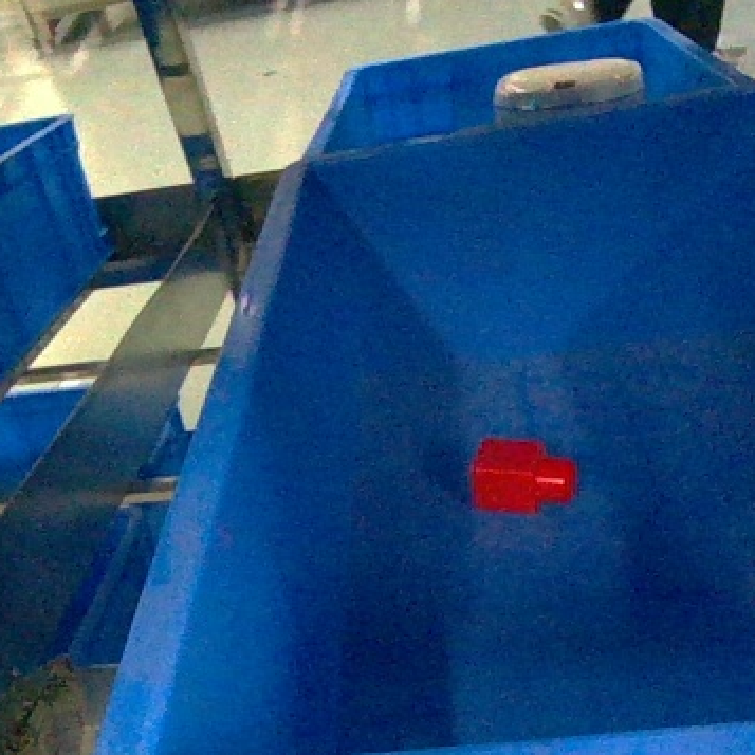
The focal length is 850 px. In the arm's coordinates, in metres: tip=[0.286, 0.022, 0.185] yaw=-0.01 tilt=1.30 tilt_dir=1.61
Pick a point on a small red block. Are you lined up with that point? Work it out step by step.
Small red block: pixel (523, 476)
Spot straight below the gripper: below the picture
Error right in the picture ≈ 0.034 m
Error up in the picture ≈ 0.301 m
Picture right, in the arm's axes = (cos(yaw), sin(yaw)) = (cos(-0.01), sin(-0.01)) = (1.000, -0.010)
Picture up, in the arm's axes = (-sin(yaw), cos(yaw)) = (0.010, 1.000)
Move = error right · picture right + error up · picture up = 0.034 · (1.000, -0.010) + 0.301 · (0.010, 1.000) = (0.037, 0.301) m
New position = tip + move = (0.286, 0.022) + (0.037, 0.301) = (0.323, 0.323) m
Distance to move = √(0.037² + 0.301²) = 0.303 m
Lined up (within 0.02 m)? 0.303 ≥ 0.02, so no
